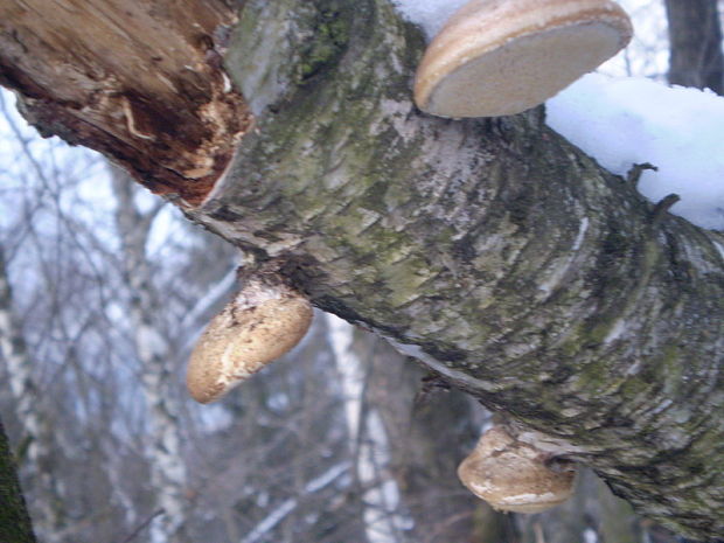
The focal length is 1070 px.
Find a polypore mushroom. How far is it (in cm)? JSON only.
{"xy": [246, 338], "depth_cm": 69.2}
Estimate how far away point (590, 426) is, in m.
0.73
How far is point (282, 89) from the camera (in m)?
0.60
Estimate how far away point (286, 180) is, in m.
0.62
